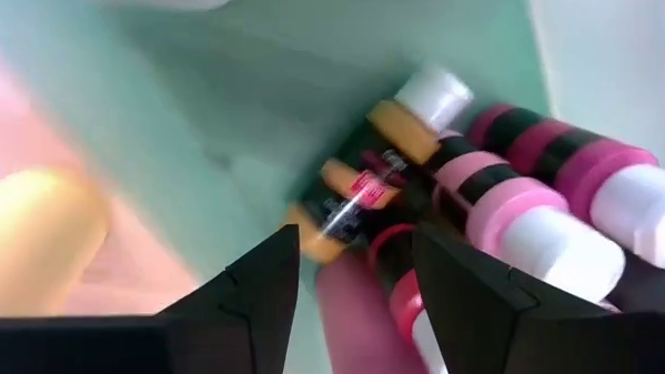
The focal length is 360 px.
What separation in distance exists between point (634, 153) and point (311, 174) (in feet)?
0.424

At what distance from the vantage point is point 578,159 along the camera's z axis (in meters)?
0.127

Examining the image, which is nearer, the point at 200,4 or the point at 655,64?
the point at 200,4

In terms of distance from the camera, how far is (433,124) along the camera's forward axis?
0.151m

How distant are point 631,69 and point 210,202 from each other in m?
0.232

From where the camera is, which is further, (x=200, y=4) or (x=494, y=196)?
(x=200, y=4)

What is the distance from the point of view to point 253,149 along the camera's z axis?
6.89 inches

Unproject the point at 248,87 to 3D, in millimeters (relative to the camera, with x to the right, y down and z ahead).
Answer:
(-38, -45, 163)

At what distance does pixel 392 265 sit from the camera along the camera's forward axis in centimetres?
15.1

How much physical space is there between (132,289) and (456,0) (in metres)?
0.220

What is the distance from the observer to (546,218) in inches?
4.26

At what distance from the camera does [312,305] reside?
22.1cm

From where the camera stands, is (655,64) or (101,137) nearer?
(101,137)

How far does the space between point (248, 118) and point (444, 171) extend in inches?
3.62

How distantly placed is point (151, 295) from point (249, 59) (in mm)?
140

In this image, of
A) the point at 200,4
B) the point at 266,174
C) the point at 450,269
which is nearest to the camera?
the point at 450,269

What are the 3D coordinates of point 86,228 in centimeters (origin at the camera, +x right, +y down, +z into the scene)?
(-10.6, 1.8, 15.4)

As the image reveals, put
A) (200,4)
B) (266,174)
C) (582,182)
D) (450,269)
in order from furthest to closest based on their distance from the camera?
(266,174)
(200,4)
(582,182)
(450,269)

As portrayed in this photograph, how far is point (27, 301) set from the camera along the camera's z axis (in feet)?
0.374

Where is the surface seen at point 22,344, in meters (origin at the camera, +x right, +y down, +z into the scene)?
(-0.029, 0.015, 0.033)

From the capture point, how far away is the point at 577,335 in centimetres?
4.8

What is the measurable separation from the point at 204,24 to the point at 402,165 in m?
0.102

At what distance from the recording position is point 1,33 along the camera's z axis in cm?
13.9
